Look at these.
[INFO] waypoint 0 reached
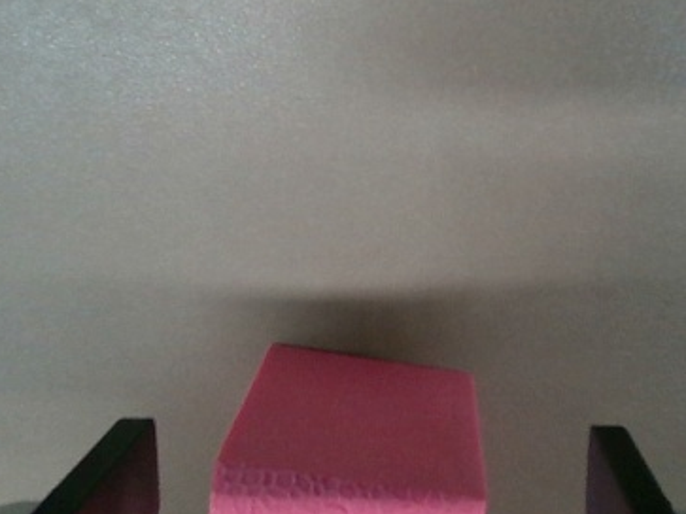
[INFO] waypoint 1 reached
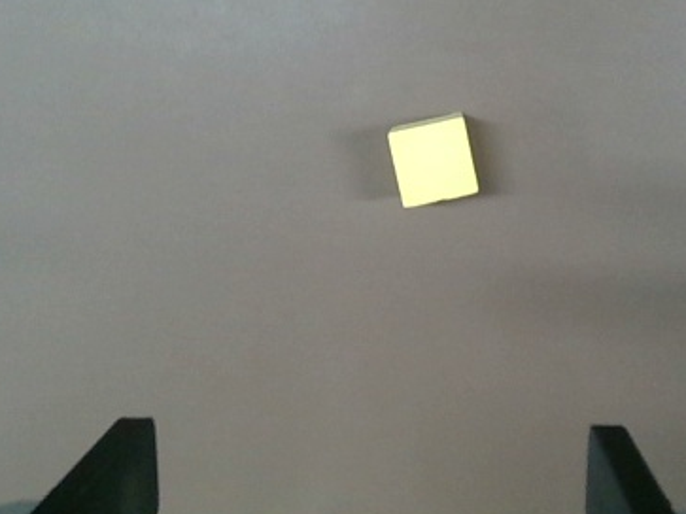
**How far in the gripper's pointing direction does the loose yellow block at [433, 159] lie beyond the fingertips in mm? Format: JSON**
{"value_mm": 398}

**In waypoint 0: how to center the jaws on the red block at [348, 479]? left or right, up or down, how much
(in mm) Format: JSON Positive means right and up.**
{"right_mm": -5, "up_mm": -1}

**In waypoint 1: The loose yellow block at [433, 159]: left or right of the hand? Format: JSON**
{"value": "right"}

